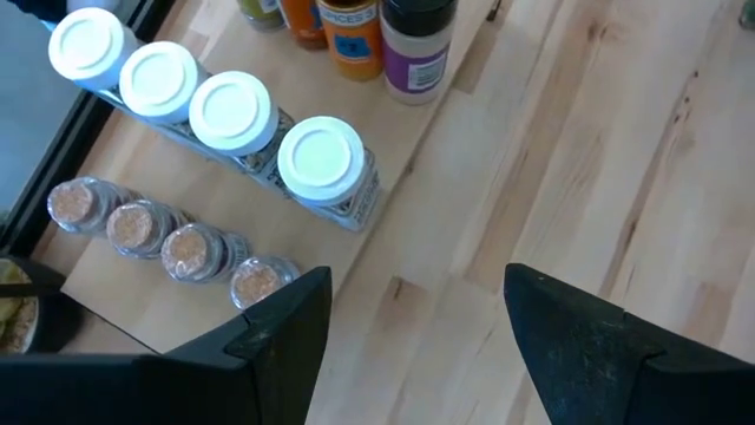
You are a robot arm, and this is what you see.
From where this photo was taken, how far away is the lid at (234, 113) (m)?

approximately 0.203 m

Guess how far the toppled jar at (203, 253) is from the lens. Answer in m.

approximately 0.241 m

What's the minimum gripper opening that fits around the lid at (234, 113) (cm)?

approximately 4.7 cm

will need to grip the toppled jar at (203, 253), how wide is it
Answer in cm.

approximately 3.7 cm

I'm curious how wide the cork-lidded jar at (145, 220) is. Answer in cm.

approximately 4.0 cm

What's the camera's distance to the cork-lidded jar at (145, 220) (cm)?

approximately 24.6 cm

